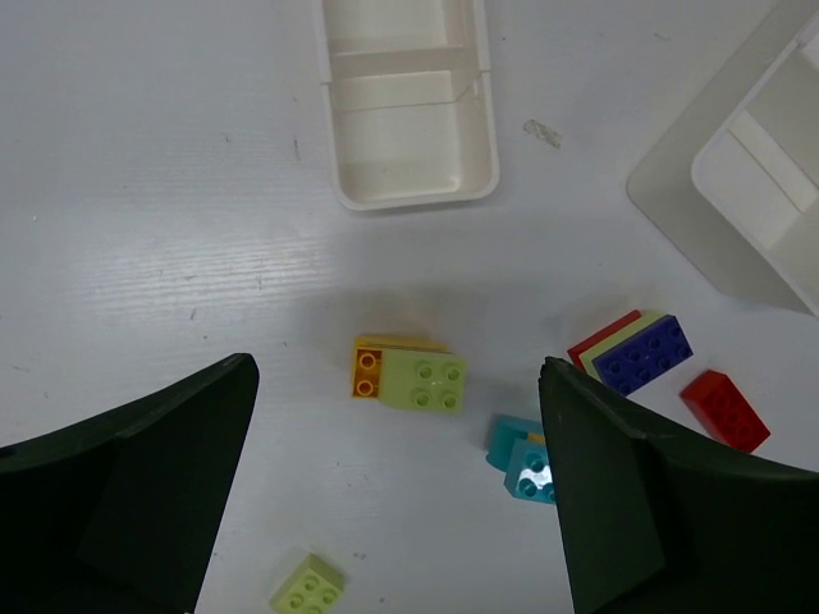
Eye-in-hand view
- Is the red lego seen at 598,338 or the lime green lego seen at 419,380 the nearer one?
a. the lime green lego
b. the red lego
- a. the lime green lego
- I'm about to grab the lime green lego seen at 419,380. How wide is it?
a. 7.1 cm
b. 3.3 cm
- b. 3.3 cm
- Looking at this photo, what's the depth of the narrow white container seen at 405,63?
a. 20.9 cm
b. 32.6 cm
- b. 32.6 cm
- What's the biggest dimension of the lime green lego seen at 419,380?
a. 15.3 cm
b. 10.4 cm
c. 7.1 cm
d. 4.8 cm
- d. 4.8 cm
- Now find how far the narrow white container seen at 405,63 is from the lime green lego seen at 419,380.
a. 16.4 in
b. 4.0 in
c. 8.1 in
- c. 8.1 in
